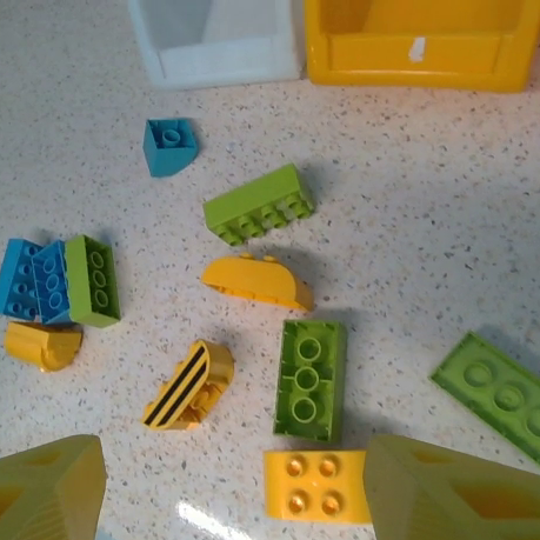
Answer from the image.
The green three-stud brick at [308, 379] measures 3.6cm across.
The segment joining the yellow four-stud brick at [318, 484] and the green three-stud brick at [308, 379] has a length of 5.6cm.
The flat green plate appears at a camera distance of 21.2cm.
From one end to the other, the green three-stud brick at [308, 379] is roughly 6.3cm.
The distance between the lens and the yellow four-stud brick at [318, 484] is 21.4cm.
